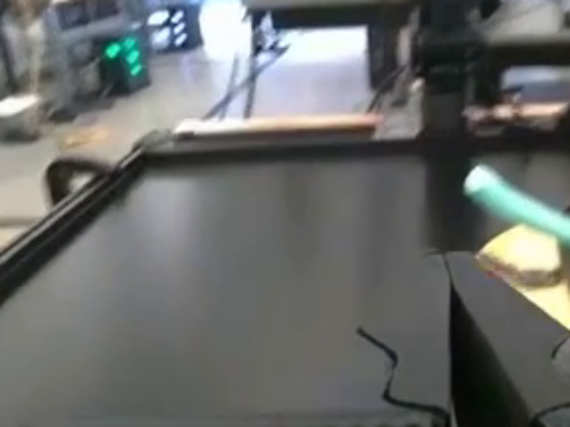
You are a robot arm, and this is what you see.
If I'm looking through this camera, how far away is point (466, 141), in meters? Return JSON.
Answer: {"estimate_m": 0.700}
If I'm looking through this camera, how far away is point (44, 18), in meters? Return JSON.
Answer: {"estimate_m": 4.670}
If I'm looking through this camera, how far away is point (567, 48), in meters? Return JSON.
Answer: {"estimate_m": 0.958}
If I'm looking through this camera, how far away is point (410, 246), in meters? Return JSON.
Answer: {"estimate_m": 0.516}
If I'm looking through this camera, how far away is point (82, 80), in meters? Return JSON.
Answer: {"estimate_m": 4.948}
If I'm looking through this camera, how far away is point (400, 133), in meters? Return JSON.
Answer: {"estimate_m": 0.732}
